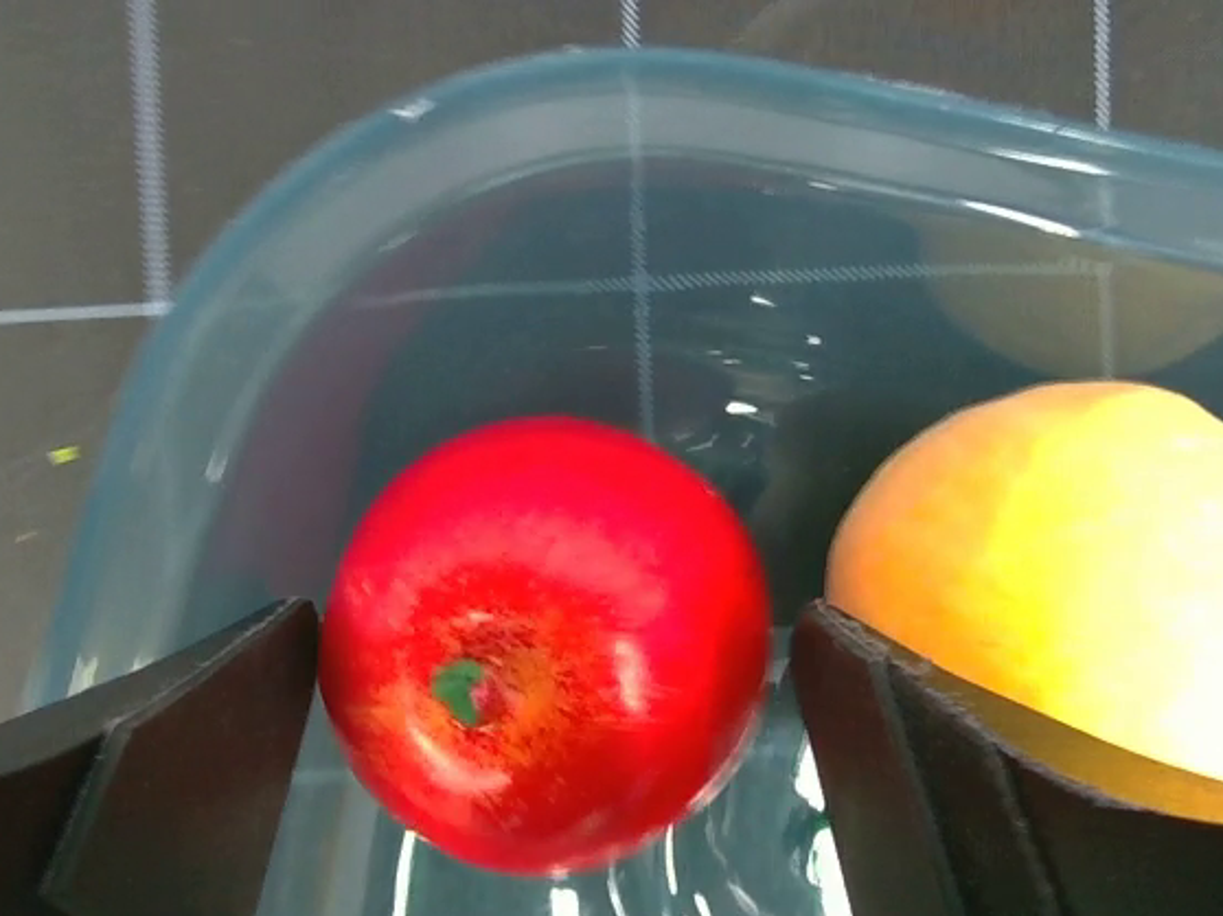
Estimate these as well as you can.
Input: Turn this picture through a full turn: is the orange at (1068, 594) then on the left or right of it?
Output: right
Input: Would a block dropped immediately to the image-left of the red apple at (546, 640) crowd the space between the red apple at (546, 640) and the orange at (1068, 594)?
Output: no
